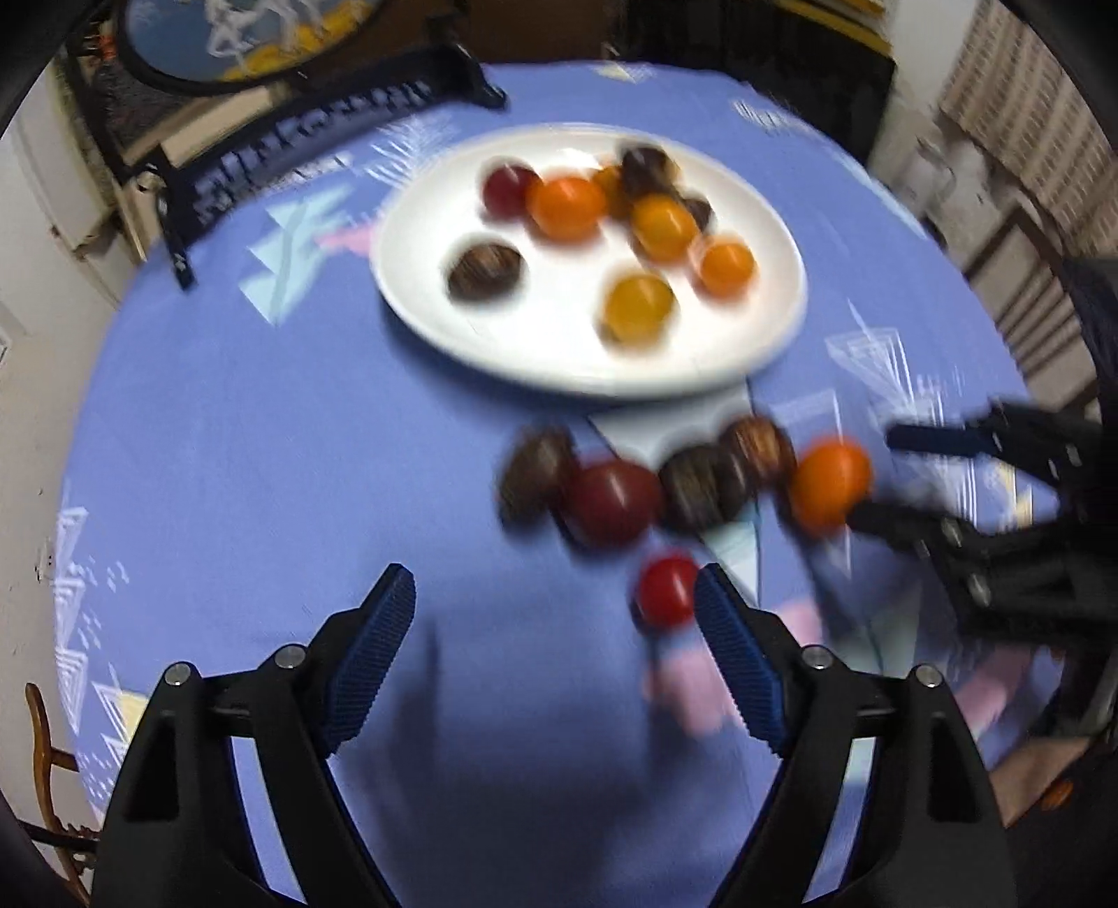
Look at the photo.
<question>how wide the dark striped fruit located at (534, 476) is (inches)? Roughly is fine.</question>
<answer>Looks like 1 inch.</answer>
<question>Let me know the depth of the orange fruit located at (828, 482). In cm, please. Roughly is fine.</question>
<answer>About 15 centimetres from the camera.</answer>
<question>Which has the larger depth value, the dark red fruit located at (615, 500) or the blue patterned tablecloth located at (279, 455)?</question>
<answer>The blue patterned tablecloth sits farther back.</answer>
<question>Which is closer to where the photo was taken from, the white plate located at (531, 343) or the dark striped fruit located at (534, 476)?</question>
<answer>The dark striped fruit, by the look of it.</answer>
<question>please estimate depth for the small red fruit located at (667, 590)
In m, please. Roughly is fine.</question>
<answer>I'd say 0.15 metres.</answer>
